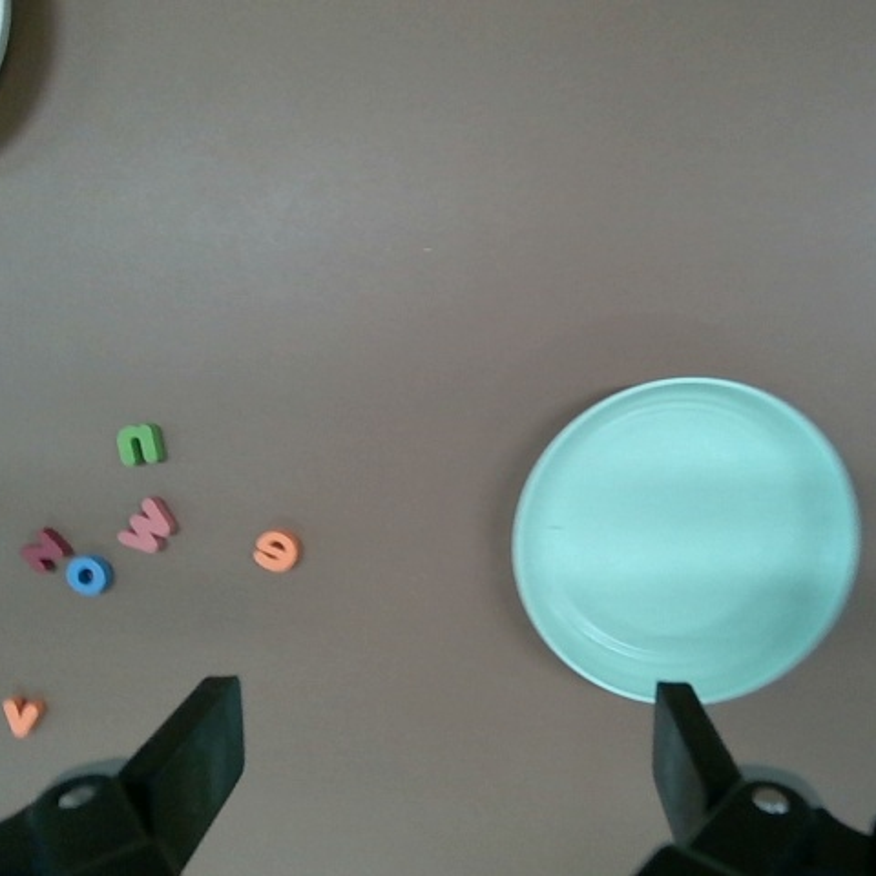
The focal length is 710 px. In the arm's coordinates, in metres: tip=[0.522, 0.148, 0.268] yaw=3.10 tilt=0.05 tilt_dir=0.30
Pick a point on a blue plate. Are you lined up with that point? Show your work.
Blue plate: pixel (685, 530)
Going straight down, the gripper lands at: (500, 478)
Gap right in the picture ≈ 0.112 m
Gap up in the picture ≈ -0.032 m
Picture right, in the arm's axes = (cos(yaw), sin(yaw)) = (cos(3.10), sin(3.10)) = (-0.999, 0.042)
Picture up, in the arm's axes = (-sin(yaw), cos(yaw)) = (-0.042, -0.999)
Move = gap right * picture right + gap up * picture up = 0.112 * (-0.999, 0.042) + (-0.032) * (-0.042, -0.999) = (-0.111, 0.037) m
New position = tip + move = (0.522, 0.148) + (-0.111, 0.037) = (0.411, 0.185) m
Distance to move = sqrt((-0.111)^2 + 0.037^2) = 0.117 m
Lined up (within 0.02 m)? 0.117 >= 0.02, so no
